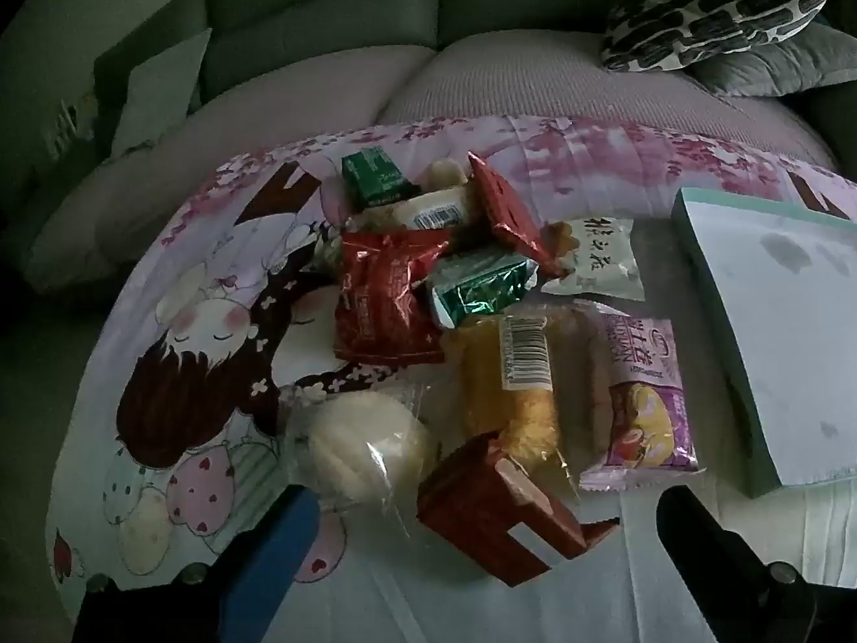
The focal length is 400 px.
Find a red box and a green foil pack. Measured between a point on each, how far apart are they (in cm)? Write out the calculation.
Red box: pixel (508, 513), depth ≈ 14.5 cm
Green foil pack: pixel (482, 293), depth ≈ 21.5 cm
Offset in the image plane ≈ 9.8 cm
Depth offset = 21.5 − 14.5 = 7.0 cm
Straight-line distance = √(offset in the image plane² + depth offset²) = √(9.8² + 7.0²) = 12.0 cm
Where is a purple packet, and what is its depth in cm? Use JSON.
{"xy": [644, 397], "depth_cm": 17.4}
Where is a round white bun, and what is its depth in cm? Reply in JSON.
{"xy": [365, 448], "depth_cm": 16.6}
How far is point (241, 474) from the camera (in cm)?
20.4
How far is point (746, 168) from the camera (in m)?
0.322
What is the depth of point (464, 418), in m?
0.185
